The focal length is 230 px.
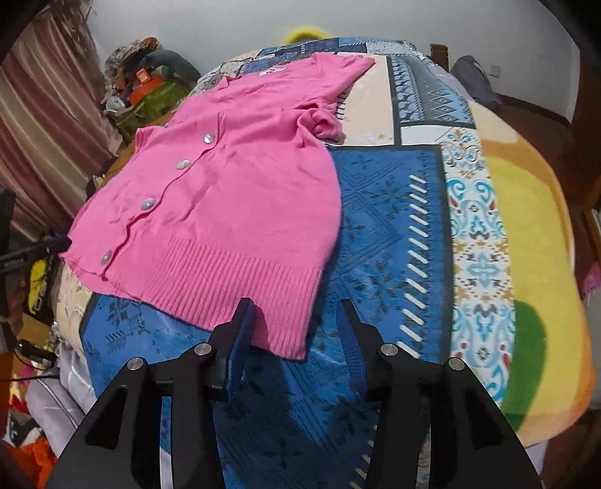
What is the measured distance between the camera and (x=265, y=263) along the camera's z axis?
0.13 meters

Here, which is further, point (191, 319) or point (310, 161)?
point (310, 161)

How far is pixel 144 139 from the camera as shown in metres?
0.29

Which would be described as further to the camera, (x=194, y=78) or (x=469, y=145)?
(x=194, y=78)

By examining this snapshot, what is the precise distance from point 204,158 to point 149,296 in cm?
15.1

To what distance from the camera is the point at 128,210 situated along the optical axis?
16.6 cm

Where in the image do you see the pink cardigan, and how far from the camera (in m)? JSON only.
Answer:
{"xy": [233, 196], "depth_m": 0.169}

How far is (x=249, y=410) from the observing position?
0.318ft

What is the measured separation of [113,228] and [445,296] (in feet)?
0.83

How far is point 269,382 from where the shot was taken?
10.5 cm

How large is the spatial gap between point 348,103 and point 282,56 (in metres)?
0.57

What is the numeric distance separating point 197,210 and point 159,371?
0.12m

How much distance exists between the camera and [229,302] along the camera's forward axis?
0.392ft

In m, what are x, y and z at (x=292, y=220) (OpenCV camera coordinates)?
(-0.001, -0.019, 0.153)

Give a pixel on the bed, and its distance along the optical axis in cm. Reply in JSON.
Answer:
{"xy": [394, 233], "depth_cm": 14.4}

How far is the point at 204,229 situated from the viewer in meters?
0.15

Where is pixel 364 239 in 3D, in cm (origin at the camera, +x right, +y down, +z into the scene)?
(4.6, -0.7, 14.7)

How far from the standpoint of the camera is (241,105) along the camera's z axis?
10.39 inches

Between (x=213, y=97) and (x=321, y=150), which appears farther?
(x=213, y=97)
